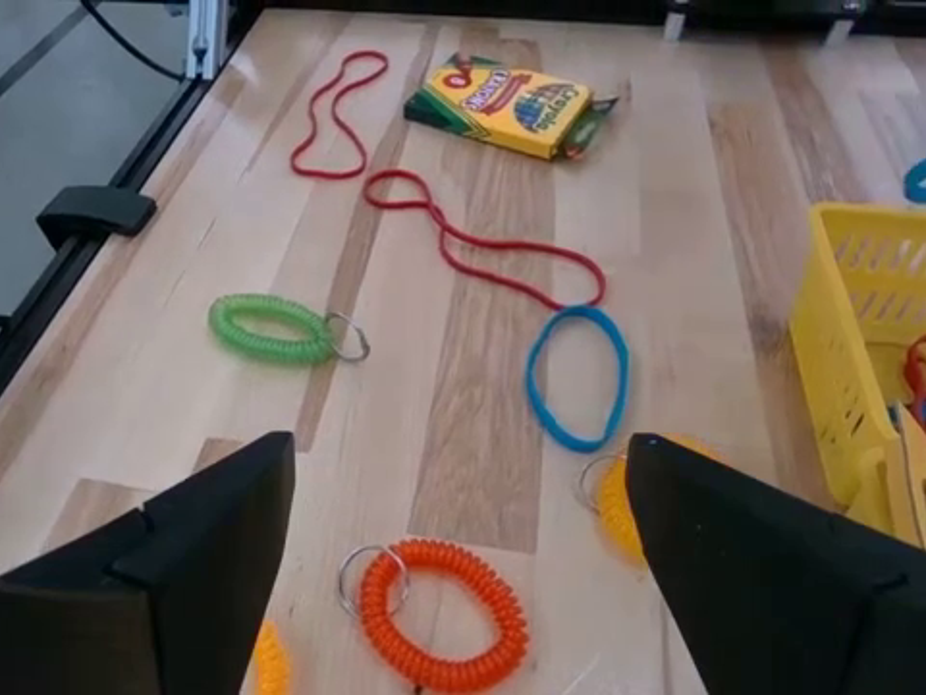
Looking at the image, is the yellow coil seen at (271, 657) situated on the gripper's left or right?
left
What do the fingertips have to move, sideways, up/down and forward/back, to reach the yellow-and-green crayon box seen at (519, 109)?
right 5.8 cm, up 5.9 cm, forward 29.9 cm
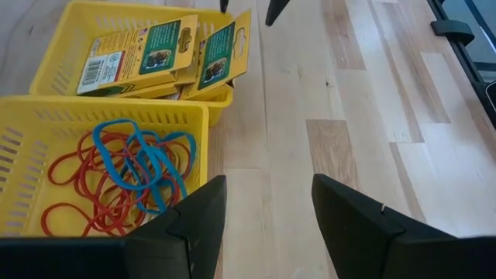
Looking at the image, is the yellow basket seen at (45, 121) situated on the gripper's left or right?
left
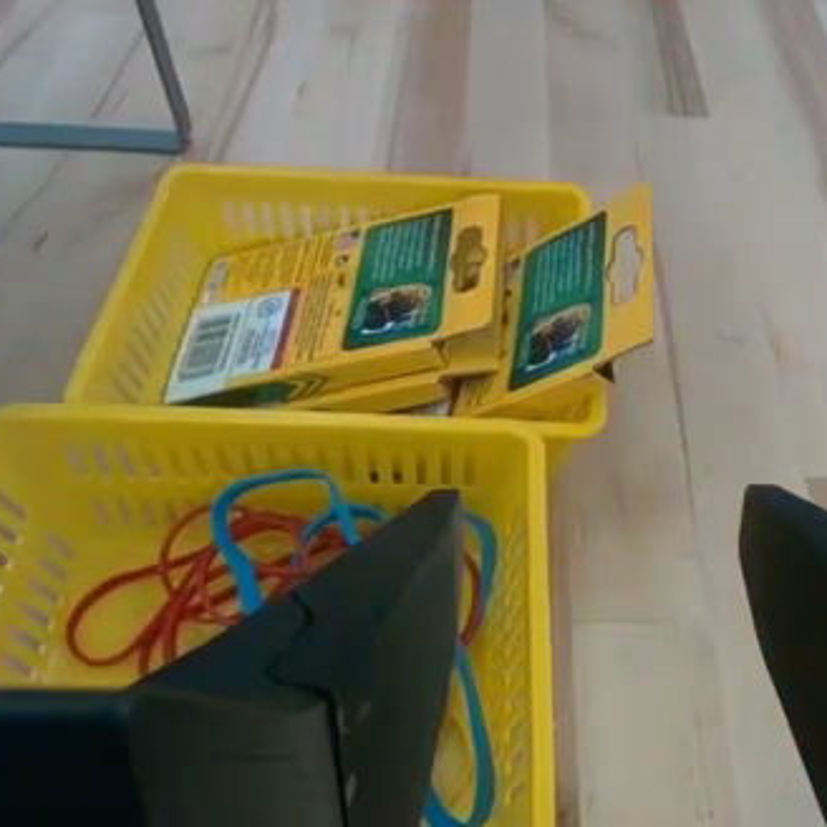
Looking at the image, is the yellow basket seen at (74, 477) situated on the gripper's left or right?
left
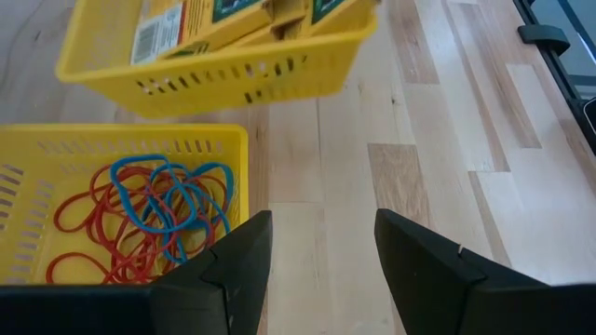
Looking at the image, is the yellow basket seen at (52, 154) situated on the gripper's left or right?
left
